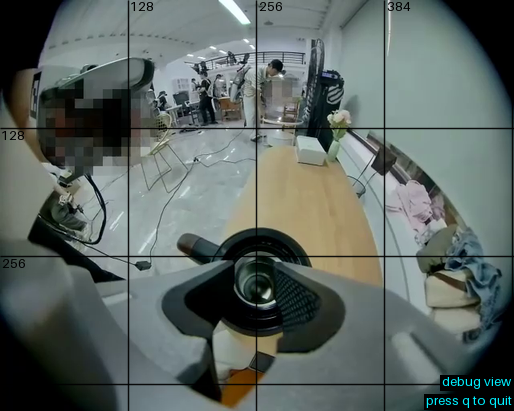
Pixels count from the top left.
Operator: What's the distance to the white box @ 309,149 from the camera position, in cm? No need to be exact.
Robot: 58
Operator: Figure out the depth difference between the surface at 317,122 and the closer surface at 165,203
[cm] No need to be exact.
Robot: 43
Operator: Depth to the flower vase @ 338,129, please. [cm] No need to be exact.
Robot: 54
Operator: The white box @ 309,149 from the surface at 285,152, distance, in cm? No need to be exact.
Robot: 19
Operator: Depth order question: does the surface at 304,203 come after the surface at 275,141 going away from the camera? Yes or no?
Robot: no
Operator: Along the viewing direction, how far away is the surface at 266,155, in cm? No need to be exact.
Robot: 72
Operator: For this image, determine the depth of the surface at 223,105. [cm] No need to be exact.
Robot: 324
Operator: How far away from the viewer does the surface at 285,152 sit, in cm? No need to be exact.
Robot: 75
